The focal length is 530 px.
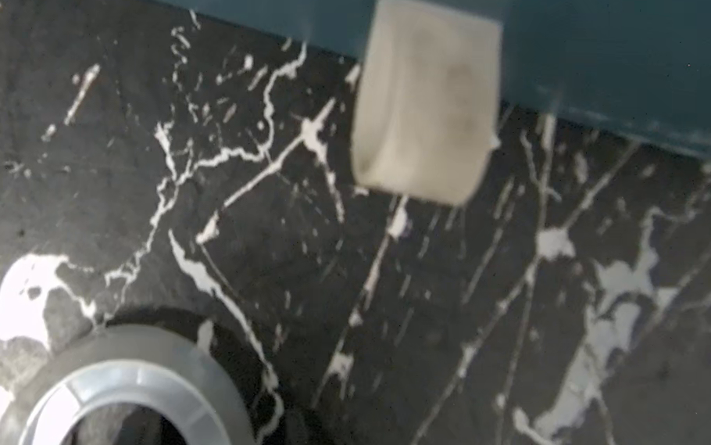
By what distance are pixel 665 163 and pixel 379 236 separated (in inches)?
2.20

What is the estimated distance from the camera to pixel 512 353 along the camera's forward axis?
0.372ft

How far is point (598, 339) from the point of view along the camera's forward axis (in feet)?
0.383

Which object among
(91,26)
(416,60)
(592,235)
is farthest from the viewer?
(592,235)

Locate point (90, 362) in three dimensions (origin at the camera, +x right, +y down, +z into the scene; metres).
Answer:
(-0.048, 0.024, 0.091)

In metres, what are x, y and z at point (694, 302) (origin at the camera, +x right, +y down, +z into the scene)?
(0.061, 0.012, 0.120)

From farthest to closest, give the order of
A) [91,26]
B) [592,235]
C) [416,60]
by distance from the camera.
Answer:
[592,235] > [91,26] > [416,60]

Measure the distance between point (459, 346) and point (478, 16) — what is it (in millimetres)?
63

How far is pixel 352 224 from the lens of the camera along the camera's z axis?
0.344ft

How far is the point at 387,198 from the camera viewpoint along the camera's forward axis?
106 millimetres

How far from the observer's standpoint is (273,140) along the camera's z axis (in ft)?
0.329

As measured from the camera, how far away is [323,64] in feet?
0.330

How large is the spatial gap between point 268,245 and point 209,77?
0.032 metres

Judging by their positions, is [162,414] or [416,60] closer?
[416,60]

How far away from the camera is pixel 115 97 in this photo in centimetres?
9.3

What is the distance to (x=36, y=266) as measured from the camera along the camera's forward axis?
0.092 metres

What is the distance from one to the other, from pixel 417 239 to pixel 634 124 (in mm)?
40

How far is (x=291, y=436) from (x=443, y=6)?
7.1 cm

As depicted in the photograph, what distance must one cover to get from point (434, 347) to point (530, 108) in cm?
4.5

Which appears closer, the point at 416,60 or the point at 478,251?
the point at 416,60

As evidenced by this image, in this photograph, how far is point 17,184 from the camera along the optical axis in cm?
9.0

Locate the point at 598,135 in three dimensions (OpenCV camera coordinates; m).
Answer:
(0.044, -0.017, 0.114)
